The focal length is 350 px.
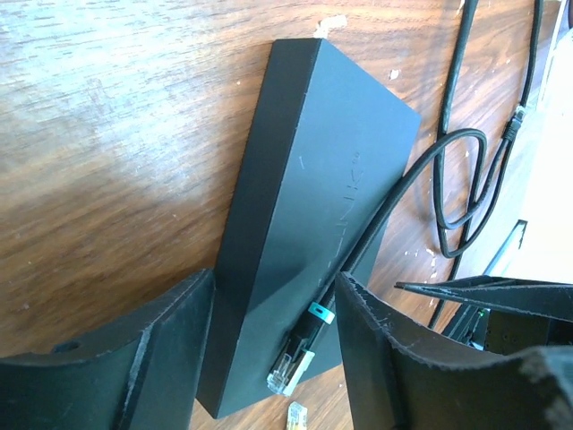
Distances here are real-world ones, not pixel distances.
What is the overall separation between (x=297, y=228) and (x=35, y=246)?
0.090 metres

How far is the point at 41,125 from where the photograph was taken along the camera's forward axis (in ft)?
0.306

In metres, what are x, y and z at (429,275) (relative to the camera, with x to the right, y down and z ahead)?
(0.152, 0.064, 0.385)

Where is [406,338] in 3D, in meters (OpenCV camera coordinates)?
(0.025, 0.027, 0.077)

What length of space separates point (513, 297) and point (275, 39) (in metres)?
0.197

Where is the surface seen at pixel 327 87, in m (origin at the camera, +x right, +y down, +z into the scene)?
(0.013, -0.050, 0.133)

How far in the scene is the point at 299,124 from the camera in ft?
0.420

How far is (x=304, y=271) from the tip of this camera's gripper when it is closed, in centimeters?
1.8

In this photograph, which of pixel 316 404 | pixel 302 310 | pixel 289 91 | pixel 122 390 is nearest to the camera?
pixel 122 390

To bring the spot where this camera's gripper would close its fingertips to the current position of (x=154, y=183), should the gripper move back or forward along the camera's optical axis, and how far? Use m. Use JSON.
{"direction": "back", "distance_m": 0.027}

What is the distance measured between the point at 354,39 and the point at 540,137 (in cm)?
60.2

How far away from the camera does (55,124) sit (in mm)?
96

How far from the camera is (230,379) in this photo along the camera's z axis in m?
0.144

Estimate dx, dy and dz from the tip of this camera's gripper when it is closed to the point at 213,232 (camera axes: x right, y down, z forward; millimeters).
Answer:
(-25, -18, -1)

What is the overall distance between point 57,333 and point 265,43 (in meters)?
0.128

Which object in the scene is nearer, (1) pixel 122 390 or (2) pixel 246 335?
(1) pixel 122 390

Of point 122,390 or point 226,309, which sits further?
point 226,309

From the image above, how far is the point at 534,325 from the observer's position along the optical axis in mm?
220

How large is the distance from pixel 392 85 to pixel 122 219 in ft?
0.569

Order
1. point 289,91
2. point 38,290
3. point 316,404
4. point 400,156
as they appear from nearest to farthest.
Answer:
1. point 38,290
2. point 289,91
3. point 400,156
4. point 316,404

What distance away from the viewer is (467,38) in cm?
27.1

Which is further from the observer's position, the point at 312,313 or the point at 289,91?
the point at 312,313

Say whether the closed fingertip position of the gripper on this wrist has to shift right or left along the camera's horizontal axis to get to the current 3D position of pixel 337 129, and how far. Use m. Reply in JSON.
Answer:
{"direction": "right", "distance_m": 0.027}

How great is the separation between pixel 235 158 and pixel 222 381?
0.092 meters

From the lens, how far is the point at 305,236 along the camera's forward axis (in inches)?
5.98

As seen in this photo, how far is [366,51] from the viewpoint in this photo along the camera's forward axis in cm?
18.5

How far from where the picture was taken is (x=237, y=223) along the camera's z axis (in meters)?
0.144
